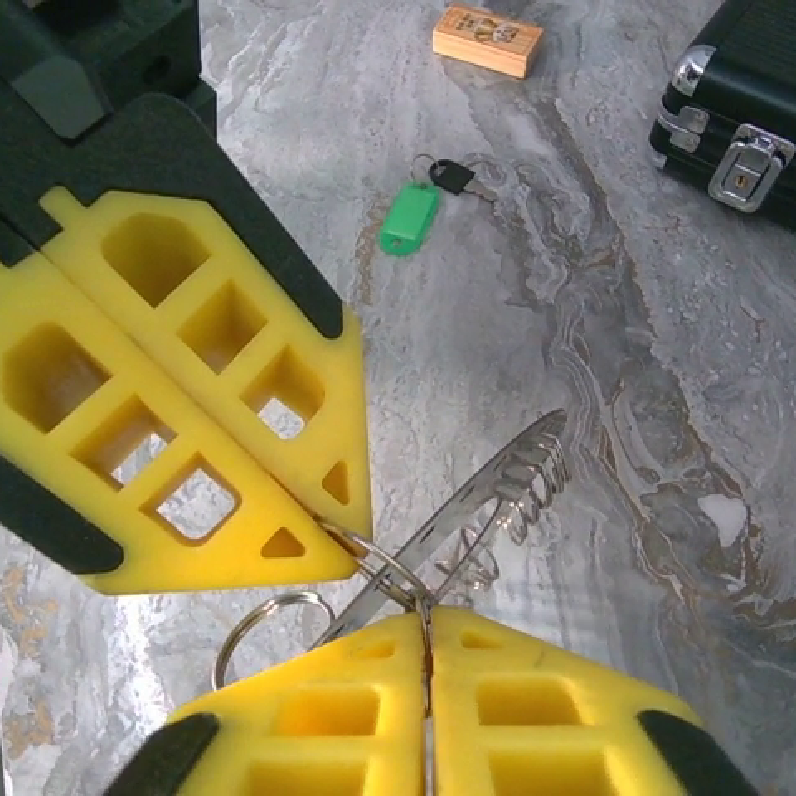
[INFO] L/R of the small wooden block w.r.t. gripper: right
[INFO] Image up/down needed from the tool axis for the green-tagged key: up
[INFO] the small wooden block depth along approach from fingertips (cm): 36
